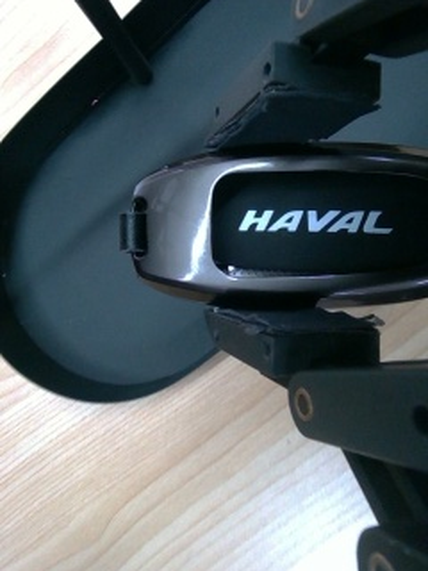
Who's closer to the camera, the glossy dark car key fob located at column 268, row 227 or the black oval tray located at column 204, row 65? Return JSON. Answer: {"estimate": "glossy dark car key fob"}
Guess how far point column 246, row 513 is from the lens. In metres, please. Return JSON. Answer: {"estimate_m": 0.21}
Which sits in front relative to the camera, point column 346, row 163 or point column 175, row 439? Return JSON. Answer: {"estimate": "point column 346, row 163"}
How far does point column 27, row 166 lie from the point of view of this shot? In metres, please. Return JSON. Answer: {"estimate_m": 0.22}
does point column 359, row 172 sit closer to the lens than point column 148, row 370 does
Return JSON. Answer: {"estimate": true}
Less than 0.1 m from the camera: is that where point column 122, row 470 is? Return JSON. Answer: {"estimate": false}
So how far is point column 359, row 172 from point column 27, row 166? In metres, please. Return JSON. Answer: {"estimate_m": 0.20}
